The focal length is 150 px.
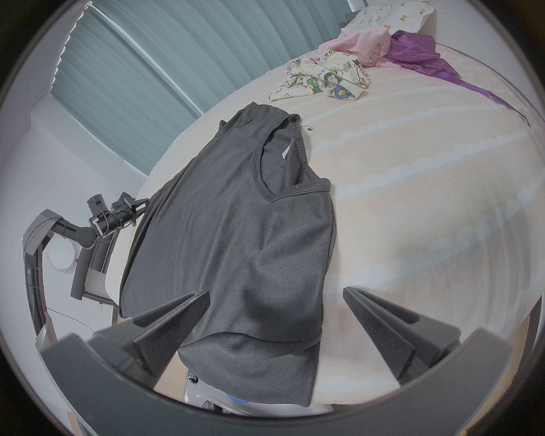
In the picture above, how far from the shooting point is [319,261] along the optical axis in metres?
0.102

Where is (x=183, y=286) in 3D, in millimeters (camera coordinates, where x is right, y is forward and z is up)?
(-119, 169, -91)

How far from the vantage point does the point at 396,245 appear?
86 millimetres

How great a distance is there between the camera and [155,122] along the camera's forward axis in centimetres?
129.7

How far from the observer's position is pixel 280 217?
13.9cm

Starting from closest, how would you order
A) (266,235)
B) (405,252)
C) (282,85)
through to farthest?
(405,252) < (266,235) < (282,85)

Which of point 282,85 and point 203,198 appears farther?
point 282,85

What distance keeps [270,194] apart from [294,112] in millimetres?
196

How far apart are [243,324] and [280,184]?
0.142 meters

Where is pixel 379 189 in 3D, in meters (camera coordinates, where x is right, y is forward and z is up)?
(0.094, 0.111, 0.025)

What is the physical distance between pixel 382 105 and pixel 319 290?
10.19 inches

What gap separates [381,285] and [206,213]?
0.748ft

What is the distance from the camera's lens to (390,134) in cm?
12.7

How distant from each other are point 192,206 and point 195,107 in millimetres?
1678

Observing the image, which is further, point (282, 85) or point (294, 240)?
point (282, 85)

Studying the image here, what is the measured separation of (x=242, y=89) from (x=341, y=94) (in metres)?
0.941

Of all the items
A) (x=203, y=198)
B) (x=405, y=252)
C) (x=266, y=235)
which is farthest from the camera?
(x=203, y=198)

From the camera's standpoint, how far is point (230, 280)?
13.8cm

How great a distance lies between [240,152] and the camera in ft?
0.819

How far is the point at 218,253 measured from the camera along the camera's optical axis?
16.4 centimetres

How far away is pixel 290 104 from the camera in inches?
10.82

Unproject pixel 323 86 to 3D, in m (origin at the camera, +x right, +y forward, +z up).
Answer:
(0.100, 0.218, 0.258)

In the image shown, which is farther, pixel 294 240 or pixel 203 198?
pixel 203 198
